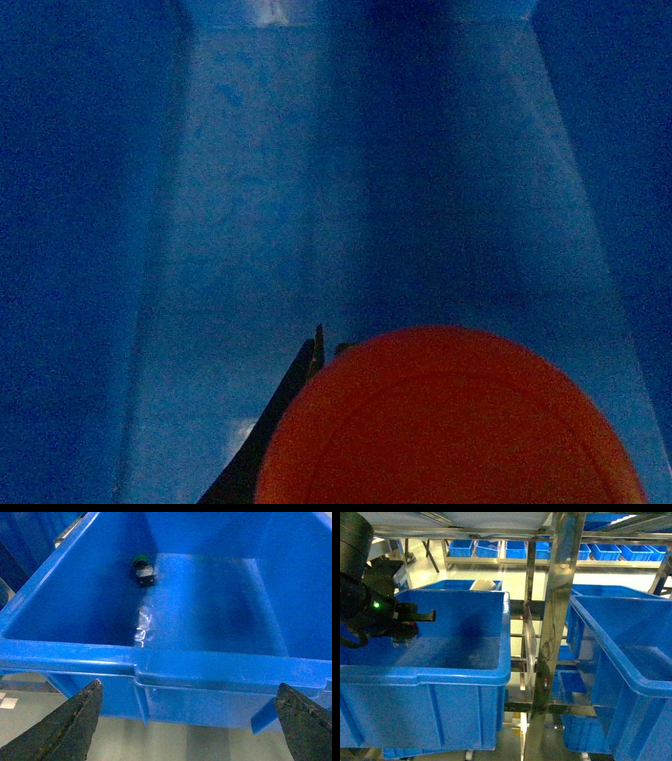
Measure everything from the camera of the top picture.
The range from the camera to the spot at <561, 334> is 0.259 metres.
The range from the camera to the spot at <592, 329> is 0.255 metres.
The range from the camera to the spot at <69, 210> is 0.215 metres.
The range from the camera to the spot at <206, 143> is 0.316 metres.
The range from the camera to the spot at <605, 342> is 0.250 metres.
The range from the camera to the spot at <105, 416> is 0.245 metres.
